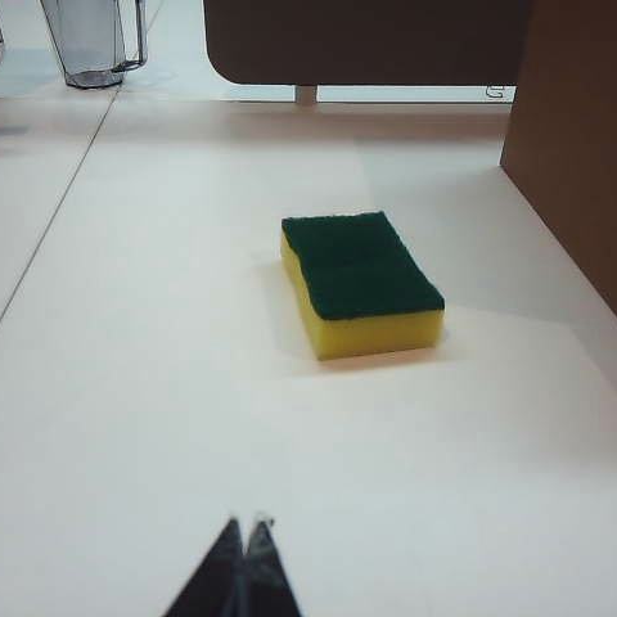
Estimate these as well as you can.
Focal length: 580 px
Euclidean distance to the sponge near x=361, y=282 from fingertips (mm) = 234
